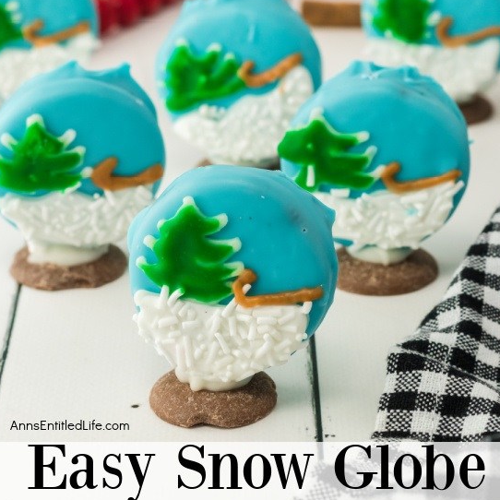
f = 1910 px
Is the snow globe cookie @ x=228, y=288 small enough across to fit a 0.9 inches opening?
No.
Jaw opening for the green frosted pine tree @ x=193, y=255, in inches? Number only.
1.0
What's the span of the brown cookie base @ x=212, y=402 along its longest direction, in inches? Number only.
1.4
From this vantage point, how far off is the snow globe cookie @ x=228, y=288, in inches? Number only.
20.1
